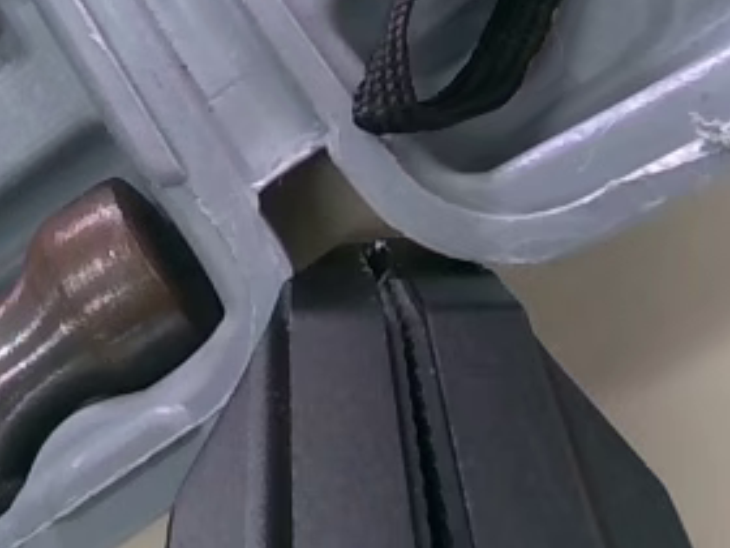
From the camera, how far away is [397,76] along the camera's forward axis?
0.089 metres

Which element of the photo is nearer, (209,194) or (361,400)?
(361,400)

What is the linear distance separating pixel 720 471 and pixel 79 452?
2.40 inches

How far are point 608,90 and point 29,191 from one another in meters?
0.059

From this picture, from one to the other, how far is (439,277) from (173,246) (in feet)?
0.087

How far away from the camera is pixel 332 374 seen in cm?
7.4

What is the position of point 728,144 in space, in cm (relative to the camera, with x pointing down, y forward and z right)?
(-1.1, 8.6, 2.9)

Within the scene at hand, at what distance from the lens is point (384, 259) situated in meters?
0.095

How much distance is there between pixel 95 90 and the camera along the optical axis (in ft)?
0.313

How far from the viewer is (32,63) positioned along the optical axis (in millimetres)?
103

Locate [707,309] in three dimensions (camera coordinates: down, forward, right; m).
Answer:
(0.003, 0.104, 0.033)

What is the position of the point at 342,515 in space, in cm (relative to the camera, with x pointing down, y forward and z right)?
(1.4, 6.4, -0.2)

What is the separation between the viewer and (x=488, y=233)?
0.292ft

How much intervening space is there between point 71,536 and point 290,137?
4.1cm

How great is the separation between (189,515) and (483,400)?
0.070 ft

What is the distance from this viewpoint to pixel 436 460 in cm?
6.9

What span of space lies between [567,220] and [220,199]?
1.20 inches

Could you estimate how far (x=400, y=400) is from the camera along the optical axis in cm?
7.3

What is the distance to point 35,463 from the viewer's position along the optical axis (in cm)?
9.6

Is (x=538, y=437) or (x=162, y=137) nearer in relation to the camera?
(x=538, y=437)
